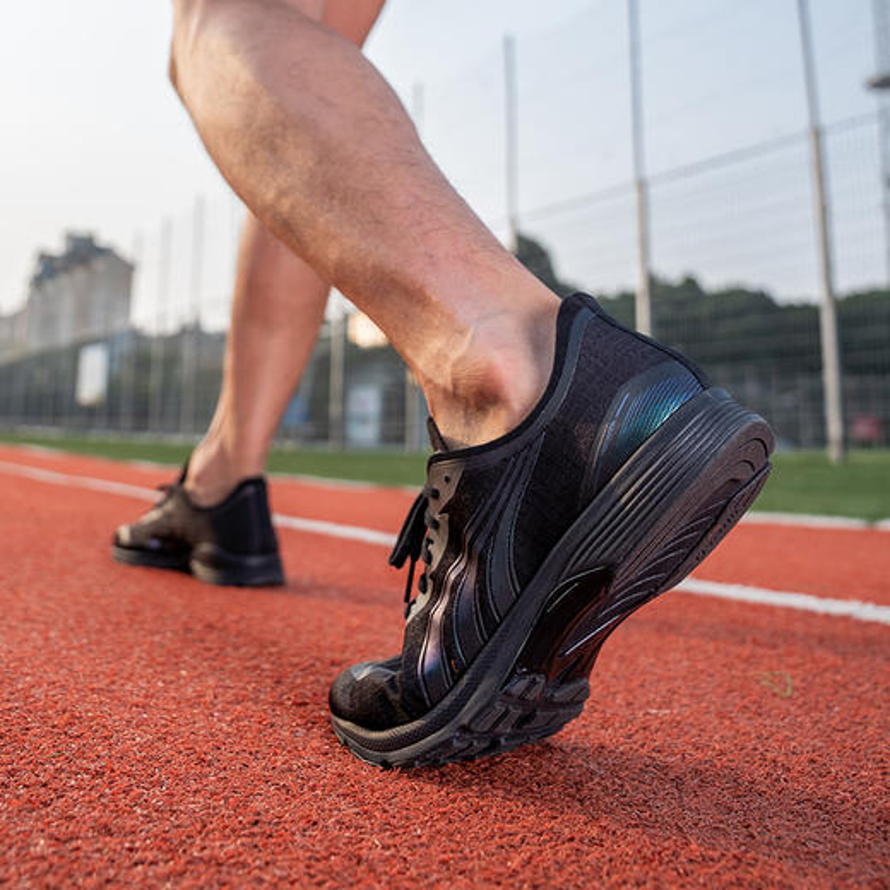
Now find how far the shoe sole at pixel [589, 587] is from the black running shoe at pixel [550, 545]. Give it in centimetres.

approx. 2.9 centimetres

